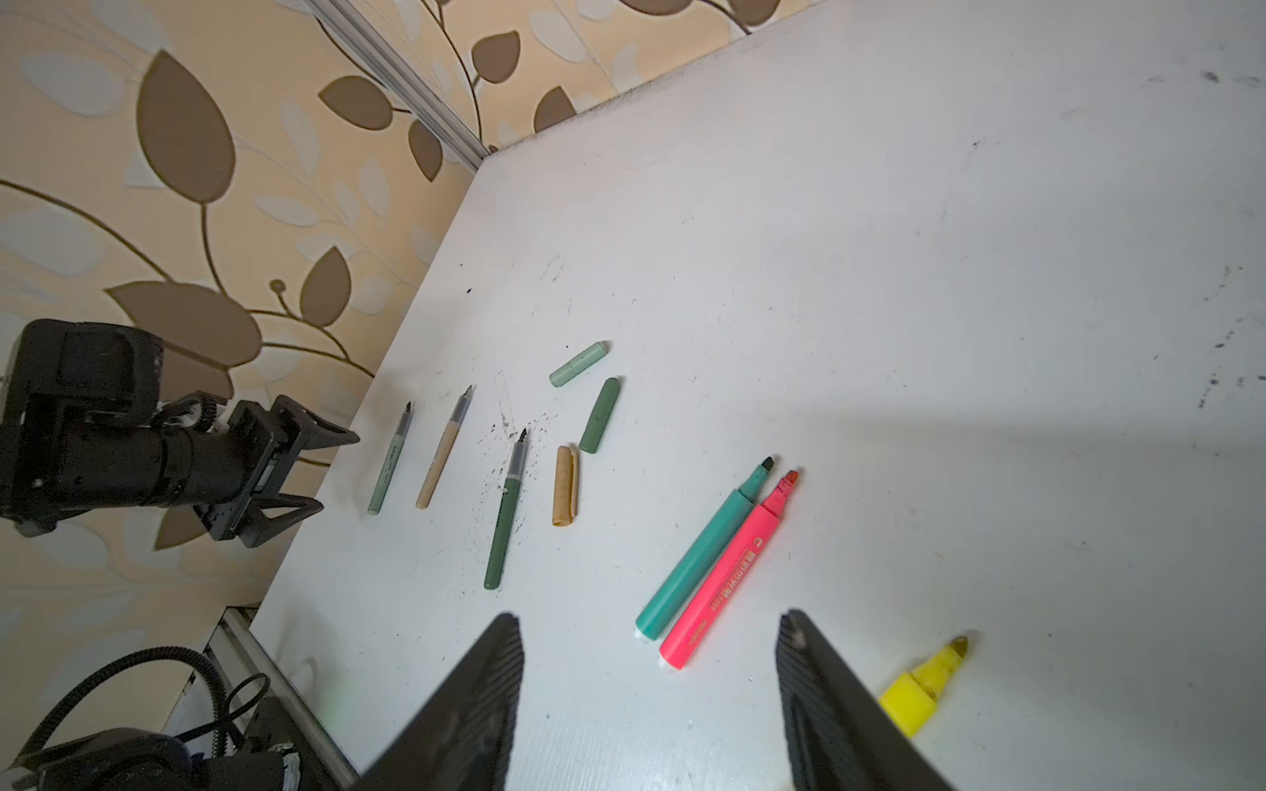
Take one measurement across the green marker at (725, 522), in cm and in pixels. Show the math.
Real size ≈ 12.2 cm
Endpoints: (641, 637), (772, 460)
Size in pixels = √((772 − 641)² + (637 − 460)²) = 220 px
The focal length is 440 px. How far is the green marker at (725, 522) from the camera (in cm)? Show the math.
Distance from the camera = focal length × real size / size in pixels = 440 × 12.2 / 220 = 24.4 cm
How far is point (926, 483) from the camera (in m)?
0.22
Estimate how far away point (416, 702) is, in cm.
33.8
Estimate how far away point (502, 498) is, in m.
0.37
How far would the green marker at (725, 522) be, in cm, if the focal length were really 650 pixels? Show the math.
Distance from the camera = focal length × real size / size in pixels = 650 × 12.2 / 220 = 36.0 cm
